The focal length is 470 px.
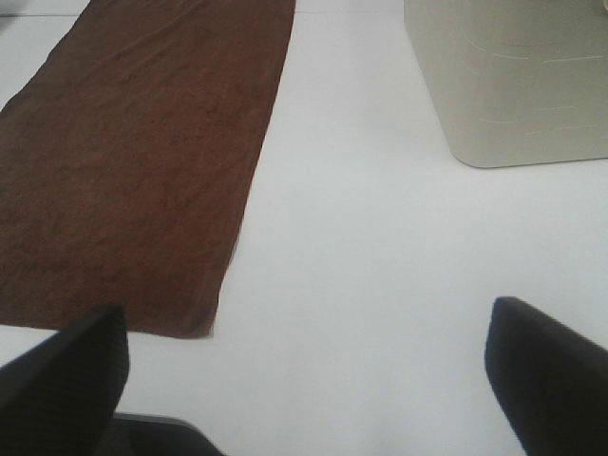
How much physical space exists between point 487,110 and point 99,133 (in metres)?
0.41

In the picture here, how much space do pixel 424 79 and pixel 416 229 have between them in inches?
8.79

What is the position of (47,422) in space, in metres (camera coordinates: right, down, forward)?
(-0.046, 0.037, 0.085)

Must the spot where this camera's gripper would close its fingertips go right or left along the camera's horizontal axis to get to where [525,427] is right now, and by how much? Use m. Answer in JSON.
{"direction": "right", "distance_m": 0.048}

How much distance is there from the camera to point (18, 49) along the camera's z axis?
65.6cm

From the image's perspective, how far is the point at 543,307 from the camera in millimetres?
376

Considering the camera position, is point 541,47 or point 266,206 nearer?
point 541,47

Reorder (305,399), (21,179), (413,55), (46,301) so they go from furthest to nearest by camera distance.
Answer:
(413,55), (21,179), (46,301), (305,399)

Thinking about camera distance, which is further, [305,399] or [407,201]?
[407,201]

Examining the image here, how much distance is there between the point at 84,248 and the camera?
43.7cm

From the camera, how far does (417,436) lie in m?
0.32

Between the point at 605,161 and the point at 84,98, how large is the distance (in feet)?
1.88

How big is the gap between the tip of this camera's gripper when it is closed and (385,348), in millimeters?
261

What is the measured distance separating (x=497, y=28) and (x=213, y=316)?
0.31 m

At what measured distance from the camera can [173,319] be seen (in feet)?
1.27

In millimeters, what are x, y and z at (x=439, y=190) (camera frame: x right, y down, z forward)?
(130, -20, 457)

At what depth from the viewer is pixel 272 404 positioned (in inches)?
13.48

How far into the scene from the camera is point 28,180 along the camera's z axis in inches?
19.60

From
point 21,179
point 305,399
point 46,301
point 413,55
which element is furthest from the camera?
point 413,55

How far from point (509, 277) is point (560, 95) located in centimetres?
15.6

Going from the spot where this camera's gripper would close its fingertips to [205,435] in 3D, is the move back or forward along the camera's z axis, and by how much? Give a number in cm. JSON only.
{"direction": "forward", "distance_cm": 21.2}

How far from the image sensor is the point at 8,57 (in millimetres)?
646

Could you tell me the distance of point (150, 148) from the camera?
51.6 cm

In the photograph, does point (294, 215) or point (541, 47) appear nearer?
point (541, 47)

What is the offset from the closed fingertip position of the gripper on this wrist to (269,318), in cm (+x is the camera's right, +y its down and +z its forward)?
(-2.8, 5.5, 26.4)

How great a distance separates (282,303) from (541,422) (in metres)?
0.30

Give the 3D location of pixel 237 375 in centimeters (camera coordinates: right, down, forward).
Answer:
(-5.0, 12.3, 35.7)
